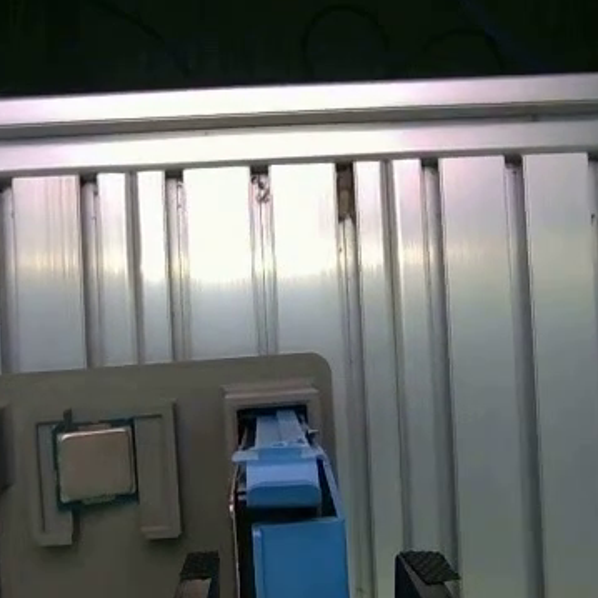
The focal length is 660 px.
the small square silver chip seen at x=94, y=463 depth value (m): 0.287
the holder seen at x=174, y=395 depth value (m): 0.297
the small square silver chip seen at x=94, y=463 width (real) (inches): 1.3
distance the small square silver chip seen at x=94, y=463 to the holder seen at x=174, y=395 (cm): 4.5
